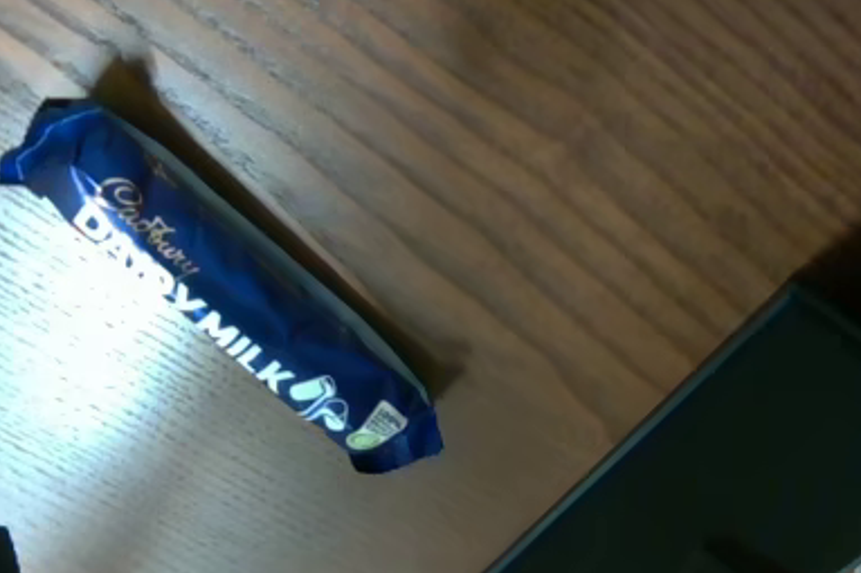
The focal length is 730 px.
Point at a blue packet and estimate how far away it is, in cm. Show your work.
Pixel: (180, 241)
Edge pixels: (32, 122), (422, 458)
Size in the image = √((422 − 32)² + (458 − 122)²) = 515 px
Physical size ≈ 14.3 cm
Distance = focal length × physical size / size in the image = 730 × 14.3 / 515 = 20.3 cm
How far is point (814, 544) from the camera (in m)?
0.16
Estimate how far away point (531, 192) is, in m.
0.20
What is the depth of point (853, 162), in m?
0.20
